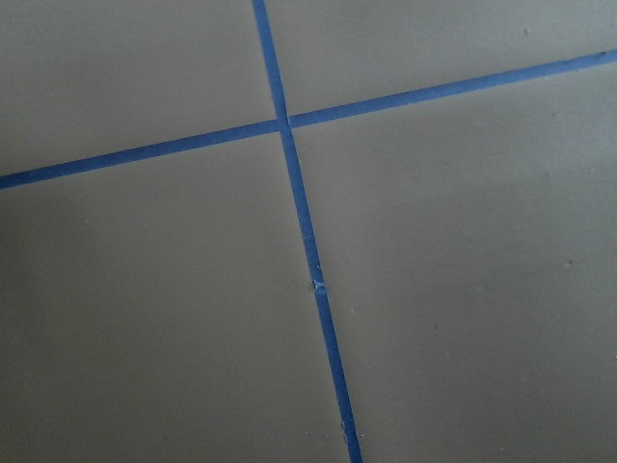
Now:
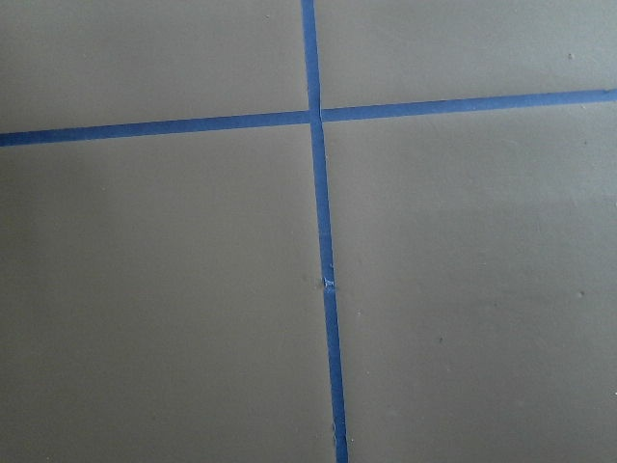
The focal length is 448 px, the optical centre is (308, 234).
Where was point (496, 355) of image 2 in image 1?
[493, 334]
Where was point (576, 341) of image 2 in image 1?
[571, 311]
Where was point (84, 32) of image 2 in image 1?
[47, 71]
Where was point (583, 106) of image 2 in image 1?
[546, 79]
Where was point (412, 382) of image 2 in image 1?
[413, 372]
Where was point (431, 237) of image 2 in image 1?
[413, 227]
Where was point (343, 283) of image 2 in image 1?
[333, 283]
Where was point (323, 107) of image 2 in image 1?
[290, 114]
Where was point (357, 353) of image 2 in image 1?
[355, 350]
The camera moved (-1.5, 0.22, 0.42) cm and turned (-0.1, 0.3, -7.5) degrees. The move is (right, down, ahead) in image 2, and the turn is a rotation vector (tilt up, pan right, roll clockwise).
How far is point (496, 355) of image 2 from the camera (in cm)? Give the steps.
Match in image 1: (493, 334)
Lens distortion: small
Corrected for the turn = (493, 334) rotated by (0.1, -0.3, 7.5) degrees = (476, 356)
Parallax in x = 476 − 496 = -20 px
Pixels from centre = 476 − 308 = 168 px
Depth = (focal length × move right − pixels from centre × move ahead) / parallax = (448 × (-1.5) − 168 × 0.42) / (-20) = (-672 − 70.56) / (-20) = -742.56 / (-20) = 37.1 cm
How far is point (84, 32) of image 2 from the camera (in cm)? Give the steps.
Match in image 1: (47, 71)
Lens distortion: small
Corrected for the turn = (47, 71) rotated by (0.1, -0.3, 7.5) degrees = (67, 37)
Parallax in x = 67 − 84 = -17 px
Pixels from centre = 67 − 308 = -241 px
Depth = (focal length × move right − pixels from centre × move ahead) / parallax = (448 × (-1.5) − (-241) × 0.42) / (-17) = (-672 − (-101.22)) / (-17) = -570.78 / (-17) = 33.6 cm
